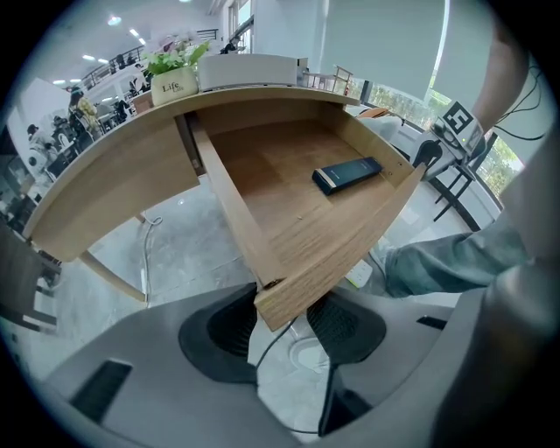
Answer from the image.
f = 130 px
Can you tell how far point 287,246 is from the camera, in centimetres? The depth is 15.3 centimetres.
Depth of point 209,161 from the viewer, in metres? Depth: 0.110 metres.
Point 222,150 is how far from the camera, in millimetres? Close to 210 millimetres.
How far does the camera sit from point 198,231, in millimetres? I'd estimate 516 millimetres.
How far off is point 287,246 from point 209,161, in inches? Best guess: 4.8 inches.
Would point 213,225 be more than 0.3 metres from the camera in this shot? Yes
